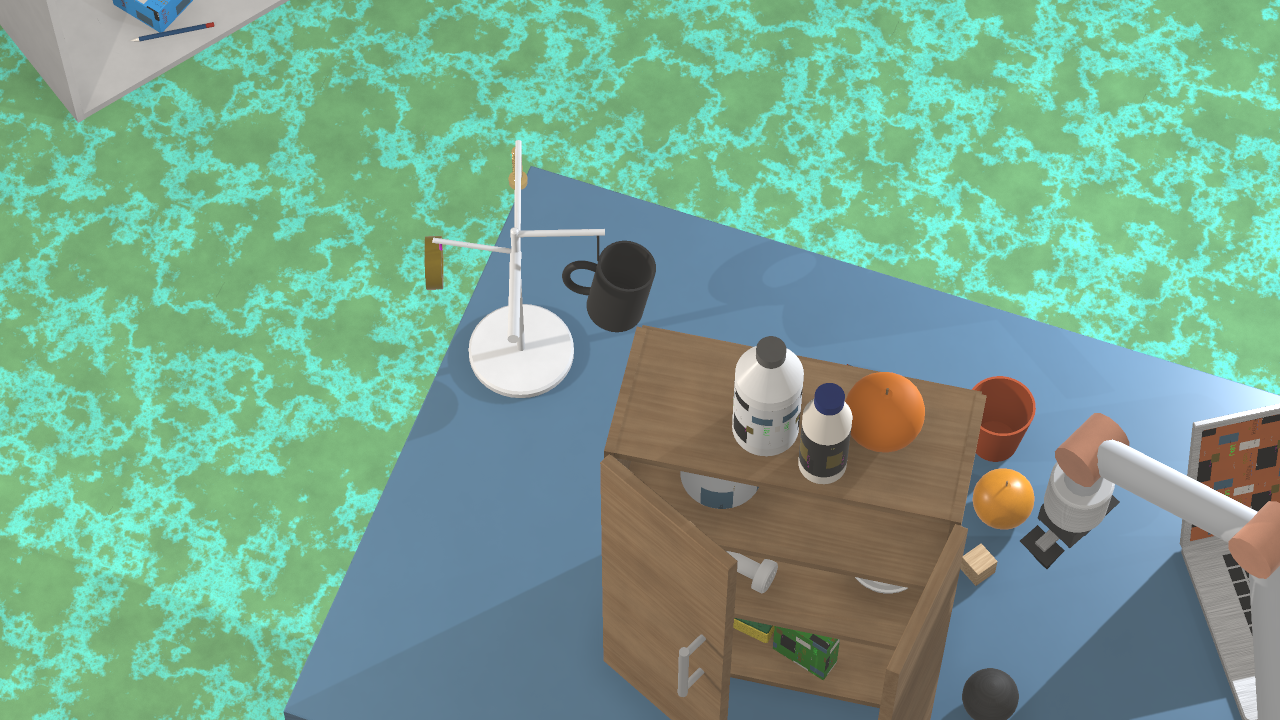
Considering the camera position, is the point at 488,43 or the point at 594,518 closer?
the point at 594,518

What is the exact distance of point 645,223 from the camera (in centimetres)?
406.0

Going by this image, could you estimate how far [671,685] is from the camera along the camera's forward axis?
364.2cm

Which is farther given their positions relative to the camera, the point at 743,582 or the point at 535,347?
the point at 535,347

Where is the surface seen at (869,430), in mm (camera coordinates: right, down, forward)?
(232, 71, 3292)

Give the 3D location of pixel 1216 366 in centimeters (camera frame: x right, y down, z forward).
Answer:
(83.6, 0.9, 472.9)

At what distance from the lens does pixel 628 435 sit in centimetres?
335.3

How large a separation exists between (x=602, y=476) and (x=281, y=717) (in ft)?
4.046

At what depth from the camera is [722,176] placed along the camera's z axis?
489.1 centimetres

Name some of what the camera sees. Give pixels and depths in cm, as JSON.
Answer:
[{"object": "block", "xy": [978, 564], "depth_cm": 379.2}]

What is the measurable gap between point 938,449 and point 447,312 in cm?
155.0

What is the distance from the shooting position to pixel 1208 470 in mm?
3730

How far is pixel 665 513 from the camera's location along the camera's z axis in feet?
10.854

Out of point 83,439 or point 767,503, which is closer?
point 767,503

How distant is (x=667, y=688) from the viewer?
144.04 inches

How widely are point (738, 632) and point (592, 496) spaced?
9.83 inches

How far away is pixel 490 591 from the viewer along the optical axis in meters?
3.806

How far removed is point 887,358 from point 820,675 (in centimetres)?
44.1
